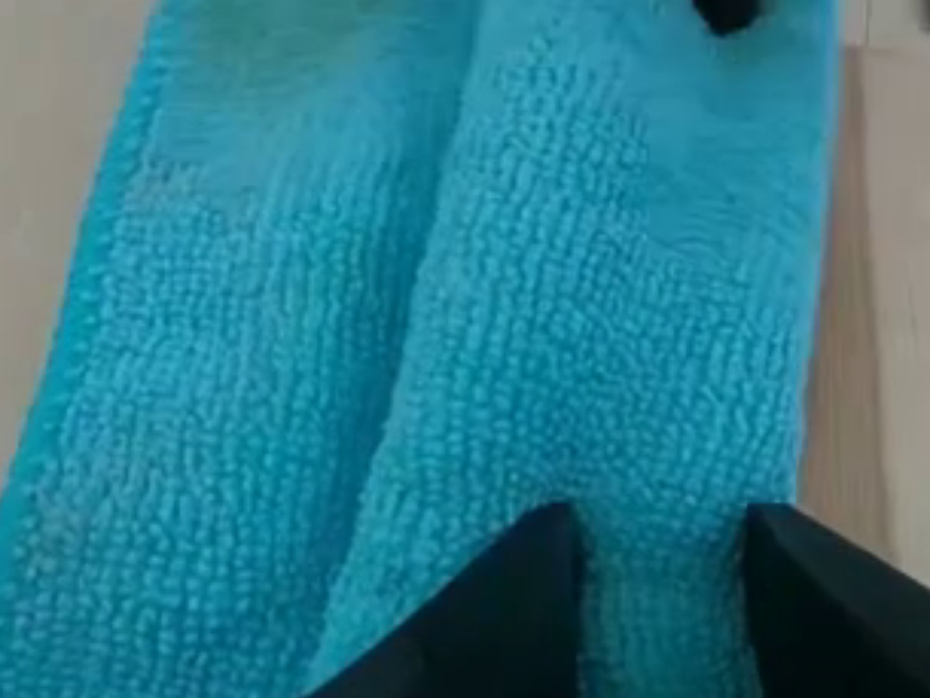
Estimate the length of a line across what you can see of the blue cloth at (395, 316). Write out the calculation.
Actual size ≈ 9.9 cm
Edges: (85, 232), (799, 426)
Size in pixels = √((799 − 85)² + (426 − 232)²) = 740 px
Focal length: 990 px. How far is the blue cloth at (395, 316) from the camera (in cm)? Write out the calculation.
Distance = focal length × actual size ÷ size in pixels = 990 × 9.9 ÷ 740 = 13.2 cm
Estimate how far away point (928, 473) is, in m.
0.133
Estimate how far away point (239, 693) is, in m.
0.115
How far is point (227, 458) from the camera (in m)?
0.124
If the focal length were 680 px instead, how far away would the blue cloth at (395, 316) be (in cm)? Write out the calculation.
Distance = focal length × actual size ÷ size in pixels = 680 × 9.9 ÷ 740 = 9.1 cm
